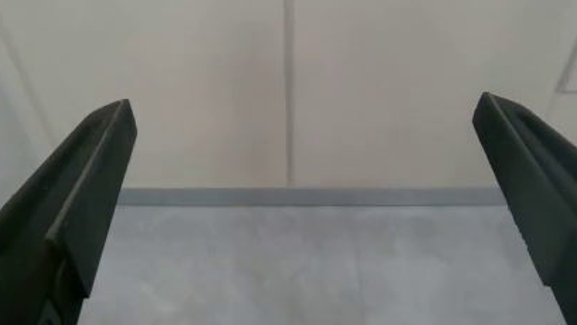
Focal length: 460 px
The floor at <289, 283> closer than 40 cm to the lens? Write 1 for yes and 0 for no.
0
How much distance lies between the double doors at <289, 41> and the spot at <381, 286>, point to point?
about 43.5 cm
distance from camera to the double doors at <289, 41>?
about 61.3 cm
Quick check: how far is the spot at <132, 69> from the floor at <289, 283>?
about 42.7 cm
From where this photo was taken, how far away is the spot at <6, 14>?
about 56.9 cm
